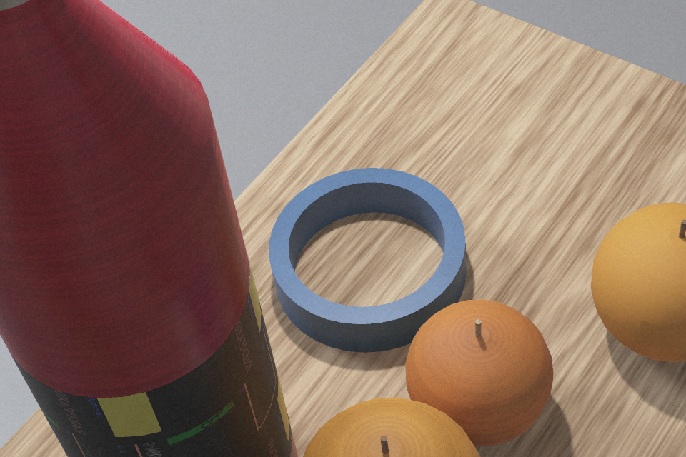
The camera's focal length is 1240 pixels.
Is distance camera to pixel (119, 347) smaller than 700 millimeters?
Yes.

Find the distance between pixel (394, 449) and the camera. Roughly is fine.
Pixel (394, 449) sits about 477 millimeters away.

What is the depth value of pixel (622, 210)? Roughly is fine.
Approximately 629 millimeters.

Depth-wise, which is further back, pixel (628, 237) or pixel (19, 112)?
Pixel (628, 237).

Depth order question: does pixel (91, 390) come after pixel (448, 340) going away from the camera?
No.

